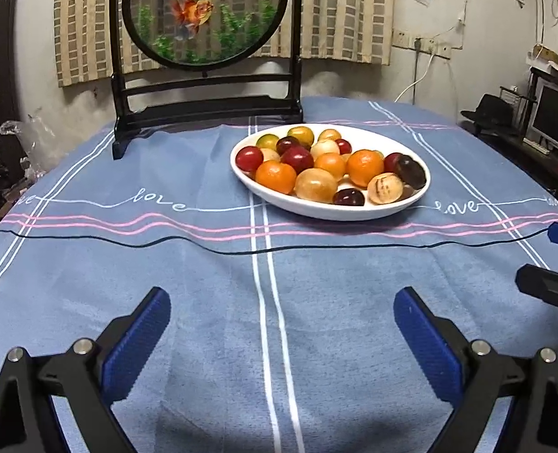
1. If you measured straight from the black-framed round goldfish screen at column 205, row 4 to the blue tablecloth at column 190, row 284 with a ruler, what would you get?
approx. 45.8 centimetres
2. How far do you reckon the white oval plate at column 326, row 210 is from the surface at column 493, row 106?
approx. 126.0 centimetres
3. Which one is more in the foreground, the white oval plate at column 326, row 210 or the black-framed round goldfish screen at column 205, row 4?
the white oval plate
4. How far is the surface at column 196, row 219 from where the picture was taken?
approx. 28.2 centimetres
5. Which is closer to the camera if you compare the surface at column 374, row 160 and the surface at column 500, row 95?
the surface at column 374, row 160
